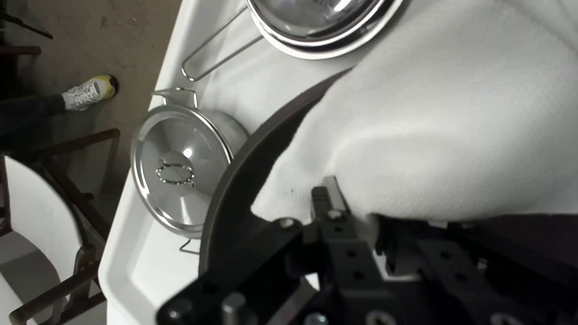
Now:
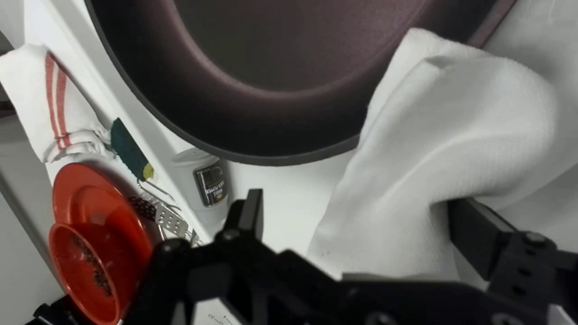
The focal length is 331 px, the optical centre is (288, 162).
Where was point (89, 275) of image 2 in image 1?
out of view
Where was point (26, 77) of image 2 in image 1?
out of view
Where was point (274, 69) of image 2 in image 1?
out of view
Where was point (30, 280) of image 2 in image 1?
out of view
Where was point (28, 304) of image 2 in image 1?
out of view
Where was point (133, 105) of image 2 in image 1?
out of view
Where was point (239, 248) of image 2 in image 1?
on the gripper
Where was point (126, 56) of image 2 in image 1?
out of view
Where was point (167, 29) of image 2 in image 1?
out of view
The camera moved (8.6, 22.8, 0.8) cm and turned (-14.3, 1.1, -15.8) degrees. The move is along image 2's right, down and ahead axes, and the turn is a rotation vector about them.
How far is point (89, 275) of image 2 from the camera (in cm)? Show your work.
Same point in image 1: out of view, so can't triangulate
Depth by eye ≈ 53.0 cm
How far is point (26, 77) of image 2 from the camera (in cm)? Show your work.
Same point in image 1: out of view, so can't triangulate
Depth by eye ≈ 42.6 cm
